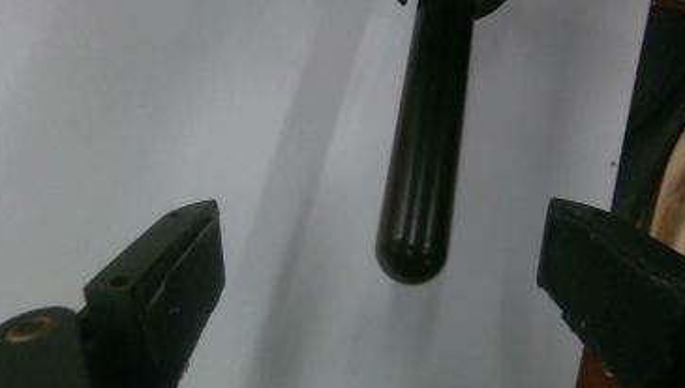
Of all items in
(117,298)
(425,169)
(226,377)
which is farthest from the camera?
(226,377)

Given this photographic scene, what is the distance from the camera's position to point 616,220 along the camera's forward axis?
82 mm

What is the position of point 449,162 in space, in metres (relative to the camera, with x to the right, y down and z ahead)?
(0.025, -0.007, 0.094)

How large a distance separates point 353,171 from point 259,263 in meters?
0.052

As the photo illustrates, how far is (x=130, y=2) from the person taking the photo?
6.98 inches

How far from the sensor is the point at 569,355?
0.495 feet

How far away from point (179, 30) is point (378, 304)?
0.468ft

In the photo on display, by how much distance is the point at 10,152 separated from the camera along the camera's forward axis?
0.158 metres

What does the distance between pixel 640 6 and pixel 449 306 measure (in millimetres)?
173

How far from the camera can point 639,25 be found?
19.2cm

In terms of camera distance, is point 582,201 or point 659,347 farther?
point 582,201

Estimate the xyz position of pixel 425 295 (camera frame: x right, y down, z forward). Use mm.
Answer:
(31, 38, 154)

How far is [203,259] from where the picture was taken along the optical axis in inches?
3.34

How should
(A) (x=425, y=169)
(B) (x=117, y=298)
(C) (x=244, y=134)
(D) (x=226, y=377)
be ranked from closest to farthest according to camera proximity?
(B) (x=117, y=298) < (A) (x=425, y=169) < (D) (x=226, y=377) < (C) (x=244, y=134)

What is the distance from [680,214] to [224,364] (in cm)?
24.2

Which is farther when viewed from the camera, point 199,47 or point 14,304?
point 199,47

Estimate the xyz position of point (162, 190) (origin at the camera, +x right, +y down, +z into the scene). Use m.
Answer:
(-0.070, -0.001, 0.158)

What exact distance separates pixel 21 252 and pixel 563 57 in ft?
0.782

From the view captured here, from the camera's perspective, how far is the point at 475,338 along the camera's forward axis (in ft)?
0.495

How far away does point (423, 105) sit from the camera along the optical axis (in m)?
0.097

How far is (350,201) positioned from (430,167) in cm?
7.2

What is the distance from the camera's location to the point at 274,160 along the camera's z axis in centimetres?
16.3

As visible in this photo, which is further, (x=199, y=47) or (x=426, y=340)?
(x=199, y=47)
